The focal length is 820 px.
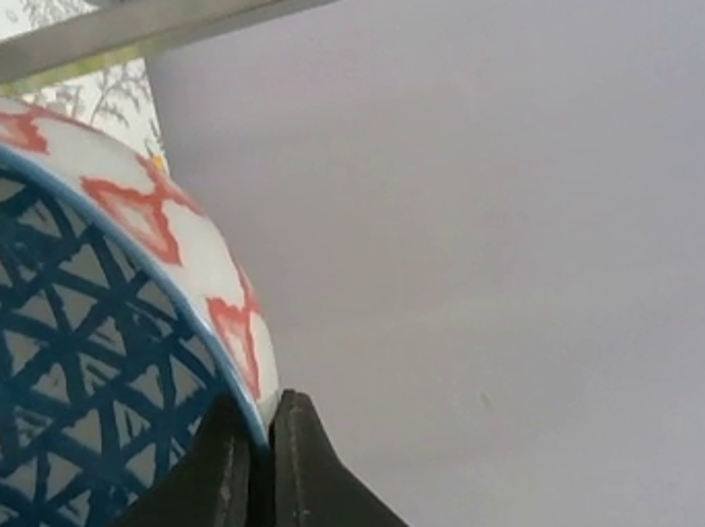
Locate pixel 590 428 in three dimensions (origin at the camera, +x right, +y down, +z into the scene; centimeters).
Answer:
(14.2, 10.0, 50.0)

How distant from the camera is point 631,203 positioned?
489 millimetres

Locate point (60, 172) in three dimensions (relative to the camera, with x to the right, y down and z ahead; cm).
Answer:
(-4.0, -1.3, 10.9)

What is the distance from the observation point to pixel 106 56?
0.608 ft

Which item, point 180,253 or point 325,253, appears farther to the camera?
point 325,253

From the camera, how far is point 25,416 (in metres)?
0.177

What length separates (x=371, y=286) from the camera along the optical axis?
20.26 inches

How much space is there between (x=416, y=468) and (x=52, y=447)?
36.8cm

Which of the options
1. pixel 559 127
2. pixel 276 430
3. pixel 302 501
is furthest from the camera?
pixel 559 127

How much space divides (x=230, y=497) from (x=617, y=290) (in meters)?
0.436

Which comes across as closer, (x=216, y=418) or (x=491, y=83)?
(x=216, y=418)

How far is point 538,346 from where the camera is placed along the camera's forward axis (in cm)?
50.2

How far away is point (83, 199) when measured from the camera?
0.355 ft

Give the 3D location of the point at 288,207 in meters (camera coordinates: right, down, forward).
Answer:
(-0.042, -0.035, 0.520)

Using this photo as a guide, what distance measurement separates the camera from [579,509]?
50.4 cm

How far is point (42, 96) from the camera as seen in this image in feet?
1.180

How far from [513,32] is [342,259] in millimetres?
168

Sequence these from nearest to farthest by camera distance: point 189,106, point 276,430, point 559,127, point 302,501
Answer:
point 302,501, point 276,430, point 559,127, point 189,106

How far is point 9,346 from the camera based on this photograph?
0.575 feet

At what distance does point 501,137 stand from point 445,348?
0.431ft

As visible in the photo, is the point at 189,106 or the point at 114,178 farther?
the point at 189,106

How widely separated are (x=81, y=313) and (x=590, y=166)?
1.246 ft

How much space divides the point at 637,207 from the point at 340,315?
0.611ft
